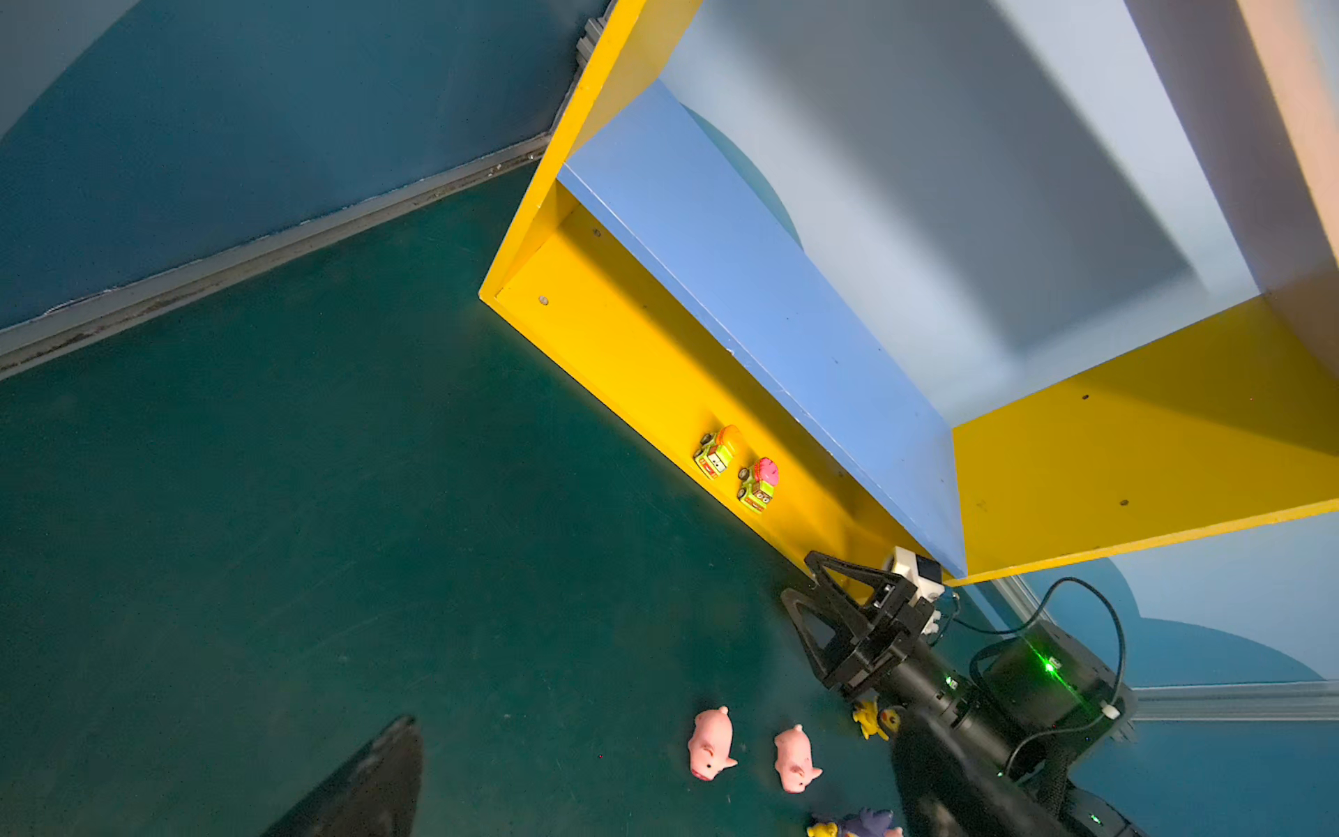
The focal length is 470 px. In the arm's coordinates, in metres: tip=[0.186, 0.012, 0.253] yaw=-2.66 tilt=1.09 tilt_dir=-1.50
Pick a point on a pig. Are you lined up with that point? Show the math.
Pig: pixel (713, 730)
Spot straight below the gripper: (402, 720)
Gap right in the image ≈ 0.217 m
Gap up in the image ≈ -0.007 m
Image right, in the arm's axes = (cos(yaw), sin(yaw)) = (cos(-2.66), sin(-2.66)) = (-0.886, -0.463)
Image up, in the arm's axes = (-sin(yaw), cos(yaw)) = (0.463, -0.886)
Move = gap right · image right + gap up · image up = 0.217 · (-0.886, -0.463) + (-0.007) · (0.463, -0.886) = (-0.196, -0.094) m
New position = tip + move = (0.186, 0.012) + (-0.196, -0.094) = (-0.010, -0.082) m
Distance to move = √((-0.196)² + (-0.094)²) = 0.217 m
Lined up (within 0.02 m)? 0.217 ≥ 0.02, so no
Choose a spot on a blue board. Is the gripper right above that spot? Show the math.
Blue board: pixel (648, 176)
Spot straight below the gripper: (402, 720)
Gap right in the image ≈ 0.062 m
Gap up in the image ≈ 0.334 m
Image right, in the arm's axes = (cos(yaw), sin(yaw)) = (cos(-2.66), sin(-2.66)) = (-0.886, -0.463)
Image up, in the arm's axes = (-sin(yaw), cos(yaw)) = (0.463, -0.886)
Move = gap right · image right + gap up · image up = 0.062 · (-0.886, -0.463) + 0.334 · (0.463, -0.886) = (0.100, -0.325) m
New position = tip + move = (0.186, 0.012) + (0.100, -0.325) = (0.286, -0.313) m
Distance to move = √(0.100² + (-0.325)²) = 0.340 m
Lined up (within 0.02 m)? 0.340 ≥ 0.02, so no
